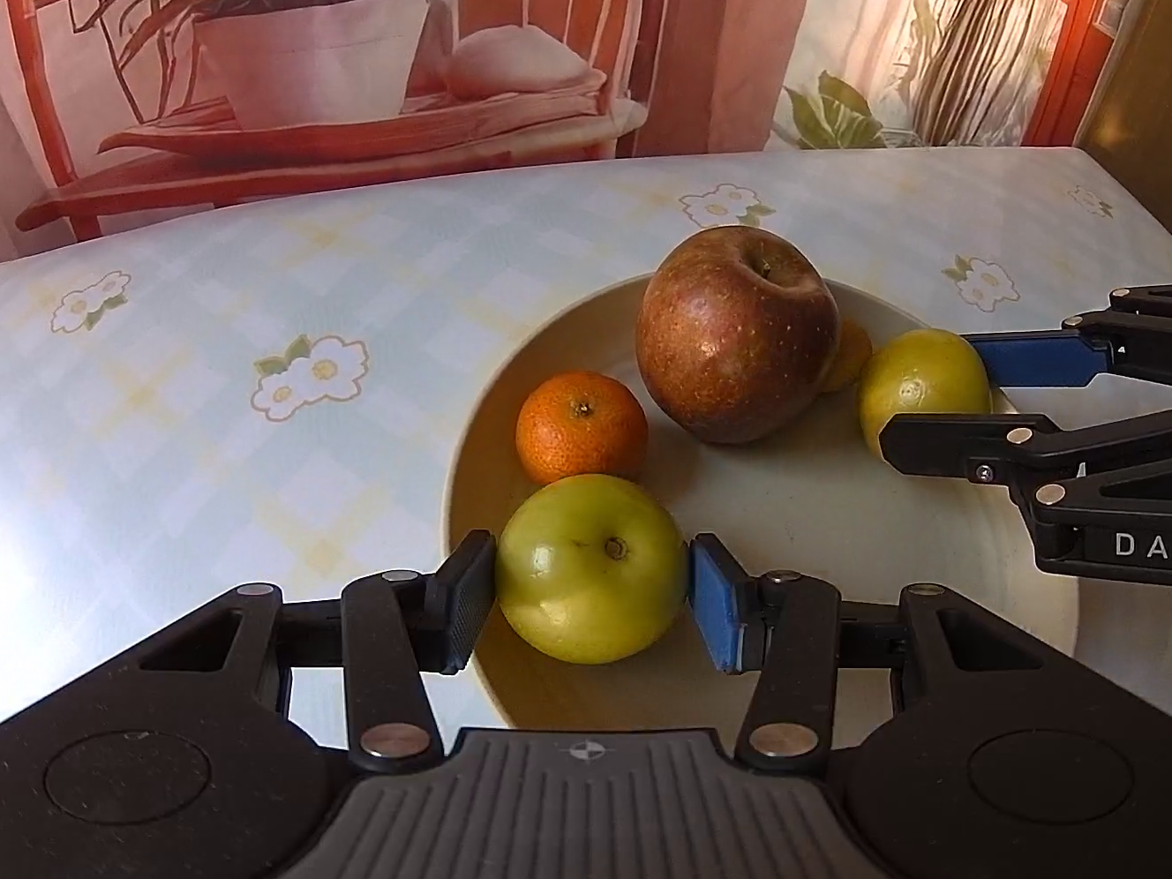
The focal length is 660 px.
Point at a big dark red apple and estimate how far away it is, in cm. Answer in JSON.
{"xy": [736, 324], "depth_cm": 17.7}
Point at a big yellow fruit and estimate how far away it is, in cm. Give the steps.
Position in the image: (589, 571)
Edges: (591, 474), (591, 663)
Span in pixels = 663 - 474 = 189 px
Physical span: about 4.1 cm
Distance from the camera = focal length * physical span / span in pixels = 660 * 4.1 / 189 = 14.3 cm
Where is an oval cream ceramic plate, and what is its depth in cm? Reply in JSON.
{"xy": [805, 499], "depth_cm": 20.0}
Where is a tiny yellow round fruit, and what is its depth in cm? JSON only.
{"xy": [922, 371], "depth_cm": 18.5}
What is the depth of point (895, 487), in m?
0.20
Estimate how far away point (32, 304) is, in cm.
24.0
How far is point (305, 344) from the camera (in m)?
0.23
